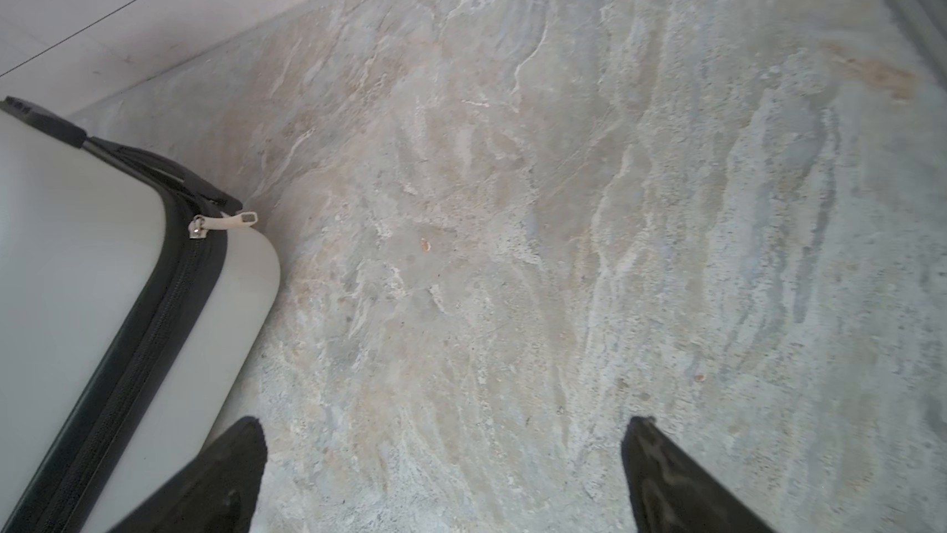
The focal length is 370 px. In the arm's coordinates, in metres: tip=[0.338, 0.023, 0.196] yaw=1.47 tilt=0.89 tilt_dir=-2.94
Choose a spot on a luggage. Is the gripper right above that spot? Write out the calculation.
Luggage: pixel (35, 270)
Where the gripper would land: (521, 403)
Gap right in the picture ≈ -0.216 m
Gap up in the picture ≈ 0.064 m
Picture right, in the arm's axes = (cos(yaw), sin(yaw)) = (cos(1.47), sin(1.47)) = (0.101, 0.995)
Picture up, in the arm's axes = (-sin(yaw), cos(yaw)) = (-0.995, 0.101)
Move = gap right × picture right + gap up × picture up = -0.216 × (0.101, 0.995) + 0.064 × (-0.995, 0.101) = (-0.085, -0.208) m
Target = tip + move = (0.338, 0.023) + (-0.085, -0.208) = (0.253, -0.185) m
Distance to move = √((-0.085)² + (-0.208)²) = 0.225 m
Lined up (within 0.02 m)? 0.225 ≥ 0.02, so no
